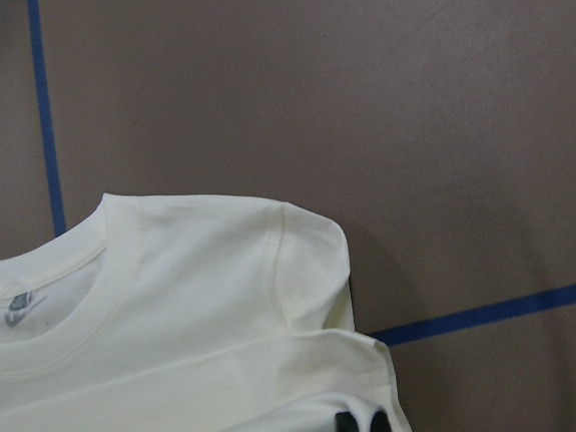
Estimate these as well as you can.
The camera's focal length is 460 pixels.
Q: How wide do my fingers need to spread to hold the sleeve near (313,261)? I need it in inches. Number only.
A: 1.9
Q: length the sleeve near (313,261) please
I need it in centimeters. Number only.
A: 7.3
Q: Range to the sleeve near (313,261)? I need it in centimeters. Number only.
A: 29.3
